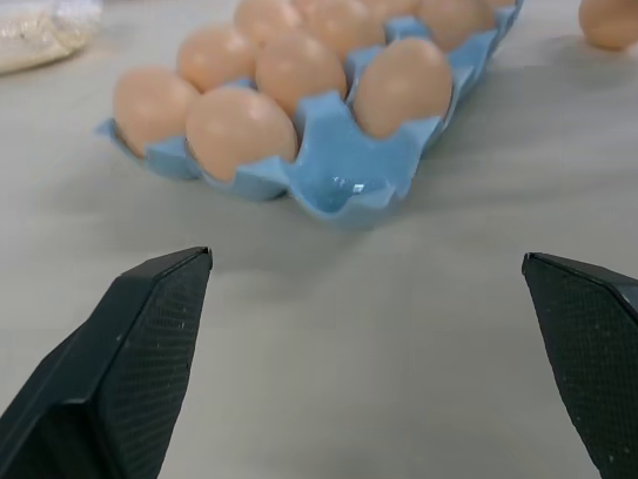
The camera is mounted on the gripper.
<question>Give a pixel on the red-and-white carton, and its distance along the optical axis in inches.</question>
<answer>Red-and-white carton not found</answer>
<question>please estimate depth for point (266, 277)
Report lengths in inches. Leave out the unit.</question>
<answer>6.6</answer>
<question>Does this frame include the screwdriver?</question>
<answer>Nope</answer>
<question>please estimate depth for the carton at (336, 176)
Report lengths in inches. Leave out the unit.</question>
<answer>7.1</answer>
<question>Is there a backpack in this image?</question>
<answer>Nope</answer>
